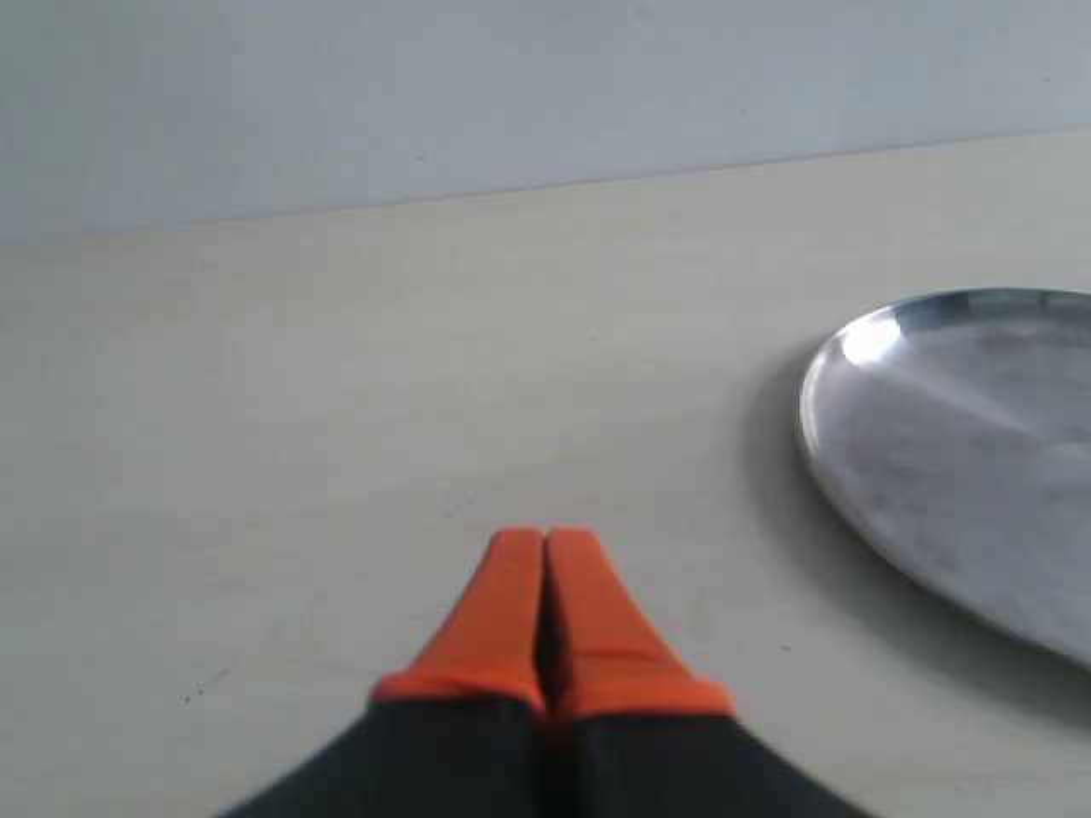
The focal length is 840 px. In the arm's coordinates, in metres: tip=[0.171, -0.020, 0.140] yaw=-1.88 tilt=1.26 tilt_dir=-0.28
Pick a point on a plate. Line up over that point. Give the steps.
Plate: pixel (955, 443)
Going straight down, the gripper lands: below the picture
Offset right in the picture ≈ 0.175 m
Offset up in the picture ≈ 0.209 m
Picture right, in the arm's axes = (cos(yaw), sin(yaw)) = (cos(-1.88), sin(-1.88)) = (-0.304, -0.953)
Picture up, in the arm's axes = (-sin(yaw), cos(yaw)) = (0.953, -0.304)
Move = offset right · picture right + offset up · picture up = 0.175 · (-0.304, -0.953) + 0.209 · (0.953, -0.304) = (0.146, -0.230) m
Goal = tip + move = (0.171, -0.020) + (0.146, -0.230) = (0.317, -0.250) m
Length of the move = √(0.146² + (-0.230)²) = 0.272 m
Lined up to begin with (within 0.02 m)? 0.272 ≥ 0.02, so no
